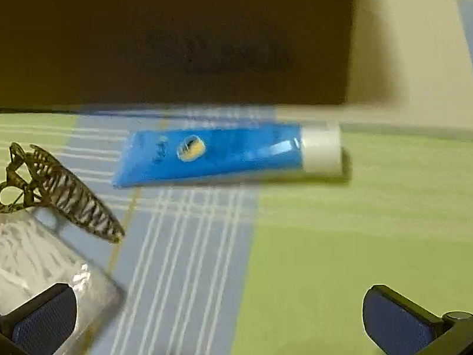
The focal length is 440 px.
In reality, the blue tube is 3.4 centimetres wide.
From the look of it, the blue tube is 25.5 centimetres from the camera.
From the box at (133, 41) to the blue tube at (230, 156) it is 9.2 centimetres.
